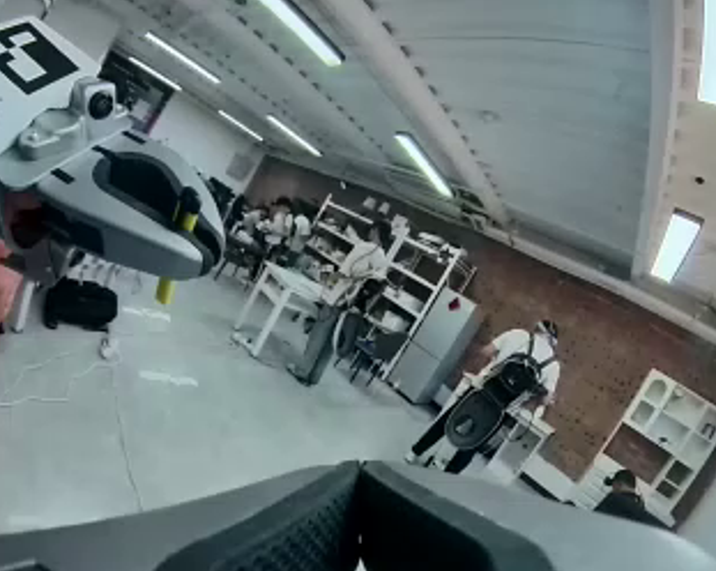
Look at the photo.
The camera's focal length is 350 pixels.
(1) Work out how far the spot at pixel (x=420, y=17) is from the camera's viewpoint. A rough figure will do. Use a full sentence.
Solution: The spot at pixel (x=420, y=17) has a depth from the camera of 2.36 meters.
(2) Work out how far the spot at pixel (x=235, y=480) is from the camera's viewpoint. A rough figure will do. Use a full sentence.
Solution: The spot at pixel (x=235, y=480) has a depth from the camera of 1.89 meters.
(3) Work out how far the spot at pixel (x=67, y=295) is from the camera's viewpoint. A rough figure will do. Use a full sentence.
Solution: The spot at pixel (x=67, y=295) has a depth from the camera of 2.24 meters.
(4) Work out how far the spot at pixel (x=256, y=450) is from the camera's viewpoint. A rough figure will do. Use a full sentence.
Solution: The spot at pixel (x=256, y=450) has a depth from the camera of 2.27 meters.
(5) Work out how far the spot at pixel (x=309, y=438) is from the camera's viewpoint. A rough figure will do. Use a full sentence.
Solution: The spot at pixel (x=309, y=438) has a depth from the camera of 2.77 meters.
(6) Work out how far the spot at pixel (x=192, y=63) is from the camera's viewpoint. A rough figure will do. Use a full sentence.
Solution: The spot at pixel (x=192, y=63) has a depth from the camera of 5.20 meters.
